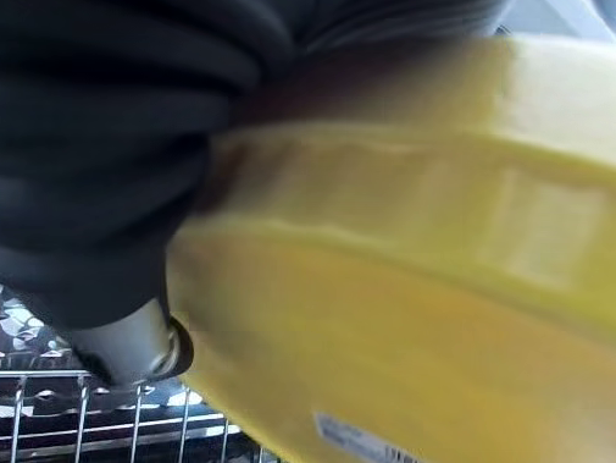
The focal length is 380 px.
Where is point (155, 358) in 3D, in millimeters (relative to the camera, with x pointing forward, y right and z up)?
(92, -38, -32)

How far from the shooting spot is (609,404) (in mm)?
66

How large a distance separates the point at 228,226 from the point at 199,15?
0.038 m

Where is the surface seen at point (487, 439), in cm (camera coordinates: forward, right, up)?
(8.9, 4.1, -4.8)

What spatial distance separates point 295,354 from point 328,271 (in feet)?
0.126

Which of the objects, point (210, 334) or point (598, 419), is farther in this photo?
point (210, 334)

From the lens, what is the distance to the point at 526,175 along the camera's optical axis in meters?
0.067

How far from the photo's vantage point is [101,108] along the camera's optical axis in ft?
0.157

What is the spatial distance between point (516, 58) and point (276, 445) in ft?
0.467

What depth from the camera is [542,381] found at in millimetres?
69

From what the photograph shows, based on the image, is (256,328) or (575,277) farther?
(256,328)

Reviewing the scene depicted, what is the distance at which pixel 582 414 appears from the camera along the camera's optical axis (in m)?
0.071

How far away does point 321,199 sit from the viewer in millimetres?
72

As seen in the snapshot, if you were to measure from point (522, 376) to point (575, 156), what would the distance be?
3.9 centimetres

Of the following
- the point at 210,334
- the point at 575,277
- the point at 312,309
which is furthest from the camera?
the point at 210,334

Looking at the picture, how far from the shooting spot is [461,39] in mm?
80

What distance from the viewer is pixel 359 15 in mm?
68
